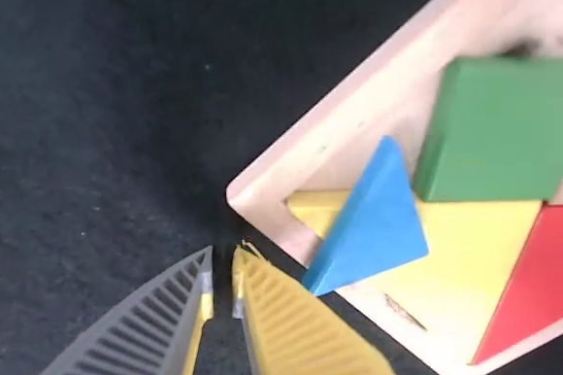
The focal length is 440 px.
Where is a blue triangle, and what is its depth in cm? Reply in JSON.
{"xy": [370, 221], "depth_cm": 11.1}
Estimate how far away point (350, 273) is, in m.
0.118
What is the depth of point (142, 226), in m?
0.118
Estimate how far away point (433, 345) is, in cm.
15.0
